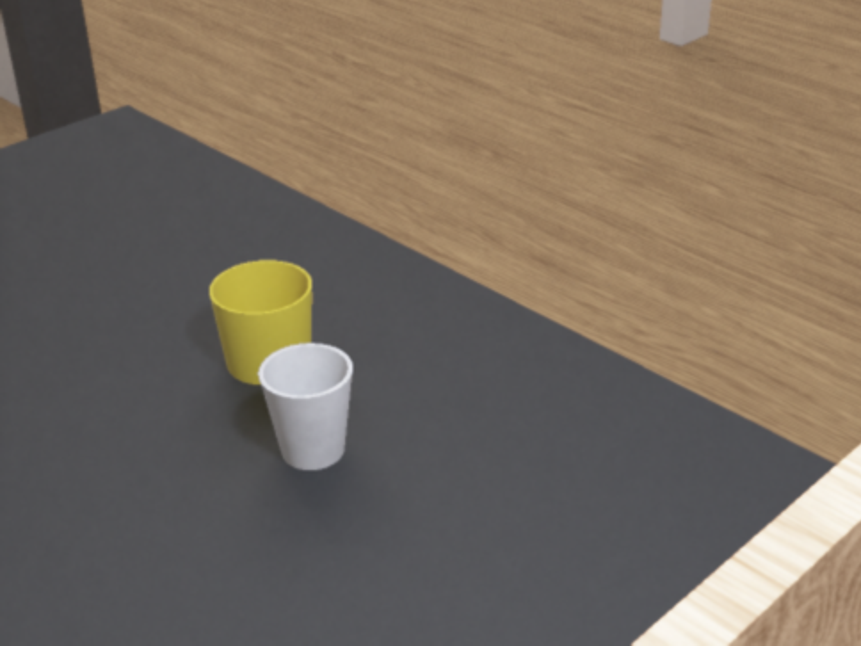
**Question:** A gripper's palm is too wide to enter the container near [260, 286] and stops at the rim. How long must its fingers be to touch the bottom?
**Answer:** 0.07 m

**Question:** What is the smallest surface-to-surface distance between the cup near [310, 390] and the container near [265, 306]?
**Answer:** 0.06 m

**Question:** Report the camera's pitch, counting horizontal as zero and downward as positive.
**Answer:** 33 deg

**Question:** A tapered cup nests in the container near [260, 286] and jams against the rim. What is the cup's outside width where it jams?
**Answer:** 0.08 m

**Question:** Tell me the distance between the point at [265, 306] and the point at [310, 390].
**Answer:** 0.15 m

